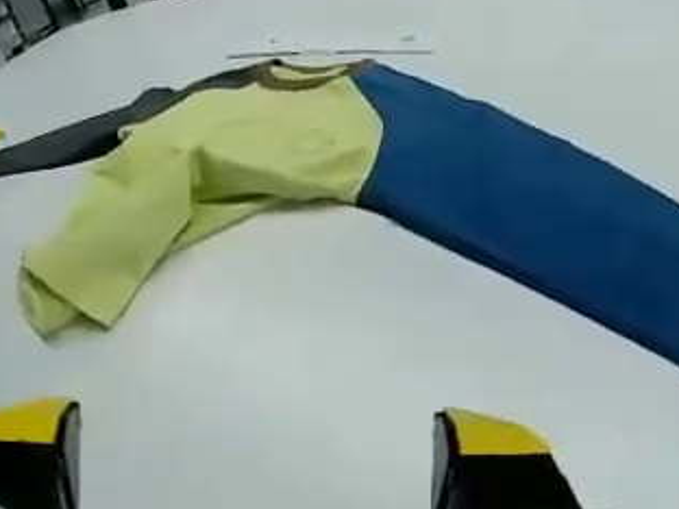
[request] I need to know which is nearer the camera, the spot at pixel (623, 109) or the spot at pixel (569, 214).
[reply] the spot at pixel (569, 214)
[request] I need to know which is nearer the camera, the spot at pixel (336, 5) or the spot at pixel (497, 190).
[reply] the spot at pixel (497, 190)
[request] I need to know which is nearer the camera, the spot at pixel (466, 501) or the spot at pixel (188, 486).
[reply] the spot at pixel (466, 501)
